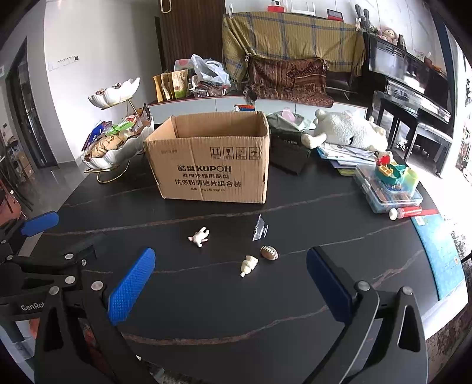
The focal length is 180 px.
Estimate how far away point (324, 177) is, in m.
0.428
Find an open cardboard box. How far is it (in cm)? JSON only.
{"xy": [212, 174], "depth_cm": 33.9}
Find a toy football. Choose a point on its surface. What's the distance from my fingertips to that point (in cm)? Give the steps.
Where the fingertips would meet: pixel (232, 242), depth ≈ 12.9 cm
Toy football: pixel (269, 252), depth ≈ 27.4 cm
Forward = object depth - fingertip depth = 27.4 - 12.9 = 14.5 cm
Right of the fingertips ≈ 6.0 cm
Down from the fingertips ≈ 6.0 cm
Straight-line distance = √(forward² + right² + down²) = √(14.5² + 6.0² + 6.0²) = 16.8 cm
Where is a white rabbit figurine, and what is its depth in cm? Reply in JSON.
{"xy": [200, 237], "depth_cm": 31.4}
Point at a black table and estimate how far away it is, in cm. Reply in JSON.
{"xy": [206, 310], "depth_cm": 22.6}
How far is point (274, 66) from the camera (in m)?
1.238
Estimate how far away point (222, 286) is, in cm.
25.5
